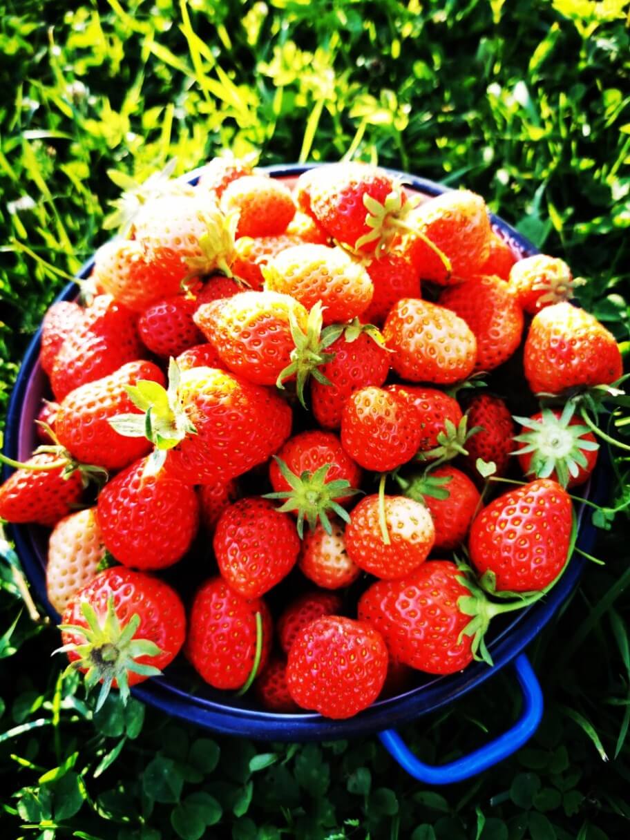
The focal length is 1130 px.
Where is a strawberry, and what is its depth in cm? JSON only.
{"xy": [121, 630], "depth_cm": 27.0}
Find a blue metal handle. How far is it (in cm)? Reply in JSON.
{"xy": [483, 753], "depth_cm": 27.4}
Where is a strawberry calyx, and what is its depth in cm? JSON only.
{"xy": [108, 651], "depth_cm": 27.1}
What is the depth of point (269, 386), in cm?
27.9
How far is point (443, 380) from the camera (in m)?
0.289
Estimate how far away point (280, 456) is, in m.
0.284
